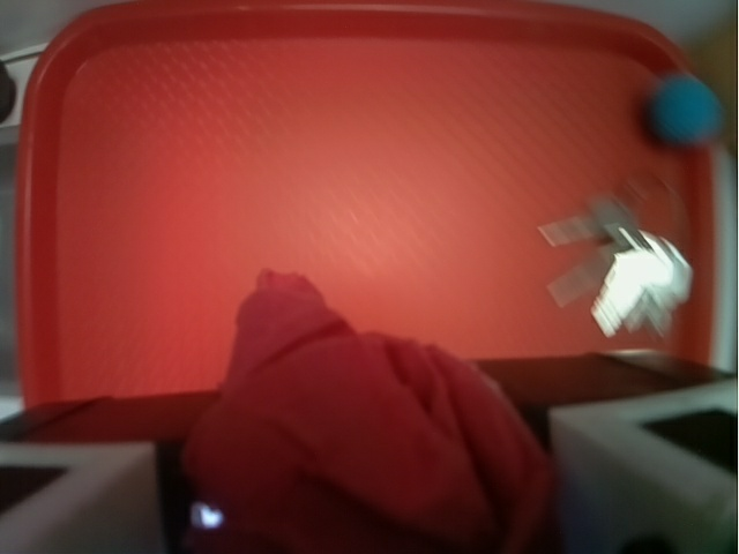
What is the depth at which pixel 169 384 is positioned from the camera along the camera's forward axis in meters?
0.223

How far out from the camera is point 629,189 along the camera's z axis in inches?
8.75

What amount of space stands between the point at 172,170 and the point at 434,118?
0.516ft

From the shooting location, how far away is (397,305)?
0.222m

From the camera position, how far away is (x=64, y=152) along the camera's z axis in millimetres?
221

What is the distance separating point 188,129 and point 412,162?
0.438 feet

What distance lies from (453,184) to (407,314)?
3.17 inches

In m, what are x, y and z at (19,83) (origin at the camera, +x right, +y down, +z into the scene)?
(-0.226, -0.135, 0.230)

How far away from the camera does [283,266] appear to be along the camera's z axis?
8.75 inches

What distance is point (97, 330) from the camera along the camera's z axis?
8.77 inches

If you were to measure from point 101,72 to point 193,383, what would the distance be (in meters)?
0.200

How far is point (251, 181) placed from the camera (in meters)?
0.221

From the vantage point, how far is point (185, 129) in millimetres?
221

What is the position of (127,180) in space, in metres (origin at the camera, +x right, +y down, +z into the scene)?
(-0.134, -0.061, 0.222)

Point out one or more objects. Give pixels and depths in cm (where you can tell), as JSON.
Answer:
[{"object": "red-orange tray", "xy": [346, 173], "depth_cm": 22.0}, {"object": "red paper", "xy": [370, 434]}]
